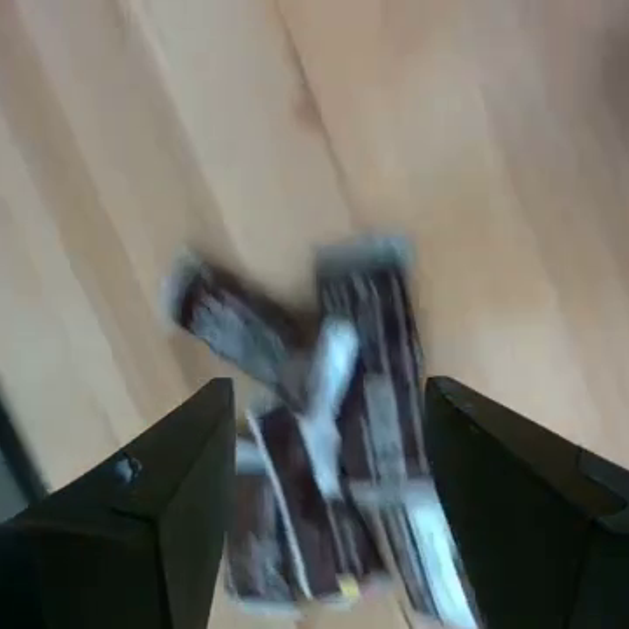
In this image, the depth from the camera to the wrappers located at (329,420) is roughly 18.6cm.
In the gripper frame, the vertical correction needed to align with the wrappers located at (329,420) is 4.3cm down.
